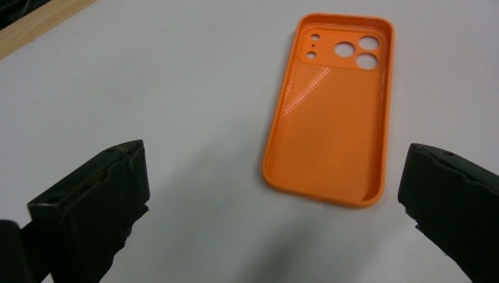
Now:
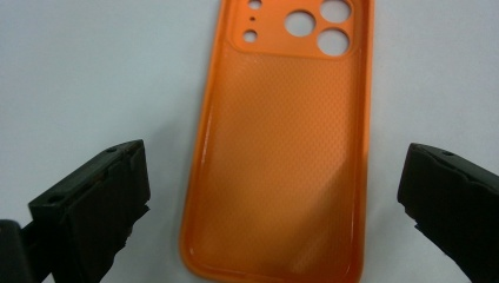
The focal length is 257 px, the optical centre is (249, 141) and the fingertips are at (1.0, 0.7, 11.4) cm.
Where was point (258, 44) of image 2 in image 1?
[316, 59]
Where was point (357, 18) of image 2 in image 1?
[383, 47]
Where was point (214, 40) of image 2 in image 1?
[289, 56]
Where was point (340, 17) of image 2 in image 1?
[372, 47]
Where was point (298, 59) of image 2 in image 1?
[342, 70]
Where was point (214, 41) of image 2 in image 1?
[289, 57]
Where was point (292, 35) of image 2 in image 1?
[339, 56]
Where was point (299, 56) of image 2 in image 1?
[343, 67]
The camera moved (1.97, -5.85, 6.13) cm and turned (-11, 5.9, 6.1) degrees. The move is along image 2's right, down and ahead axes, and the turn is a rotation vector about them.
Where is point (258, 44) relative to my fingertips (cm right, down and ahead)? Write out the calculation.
Same point in image 1: (316, 59)
Lens distortion: small
Without the rotation = (316, 59) rotated by (11, -5.9, -6.1) degrees = (281, -3)
Shift in y = -3 - 44 = -47 px
Pixels from centre = -3 - 141 = -144 px
Depth = (focal length × move down - pixels from centre × move ahead) / shift = (257 × (-5.85) - (-144) × 6.13) / (-47) = (-1503.45 - (-882.72)) / (-47) = -620.73 / (-47) = 13.2 cm
Right of the camera = (x - centre x) × depth / focal length = (258 - 249) × 13.2 / 257 = 0.5 cm
Down from the camera = (y - centre y) × depth / focal length = (44 - 141) × 13.2 / 257 = -5.0 cm
From the fingertips = (right, down, depth) - fingertips = (0.5, -5.0, 13.2) - (1.0, 0.7, 11.4) = (-0.5, -5.7, 1.8) cm
Between the fingers? no
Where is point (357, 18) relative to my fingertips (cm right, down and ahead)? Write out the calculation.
Same point in image 1: (383, 47)
Lens distortion: small
Without the rotation = (383, 47) rotated by (11, -5.9, -6.1) degrees = (348, -21)
Shift in y = -21 - 18 = -39 px
Pixels from centre = -21 - 141 = -162 px
Depth = (focal length × move down - pixels from centre × move ahead) / shift = (257 × (-5.85) - (-162) × 6.13) / (-39) = (-1503.45 - (-993.06)) / (-39) = -510.39 / (-39) = 13.1 cm
Right of the camera = (x - centre x) × depth / focal length = (357 - 249) × 13.1 / 257 = 5.5 cm
Down from the camera = (y - centre y) × depth / focal length = (18 - 141) × 13.1 / 257 = -6.3 cm
From the fingertips = (right, down, depth) - fingertips = (5.5, -6.3, 13.1) - (1.0, 0.7, 11.4) = (4.5, -7.0, 1.7) cm
Between the fingers? no
